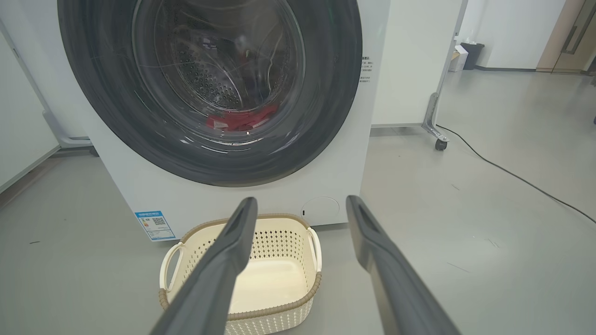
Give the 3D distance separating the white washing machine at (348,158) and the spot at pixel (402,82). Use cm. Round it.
69
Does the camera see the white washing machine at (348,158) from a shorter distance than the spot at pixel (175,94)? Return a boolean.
false
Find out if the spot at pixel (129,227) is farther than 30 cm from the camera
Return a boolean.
true
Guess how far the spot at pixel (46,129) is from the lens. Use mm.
820
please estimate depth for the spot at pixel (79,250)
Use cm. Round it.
49
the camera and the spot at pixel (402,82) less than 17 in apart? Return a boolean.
false
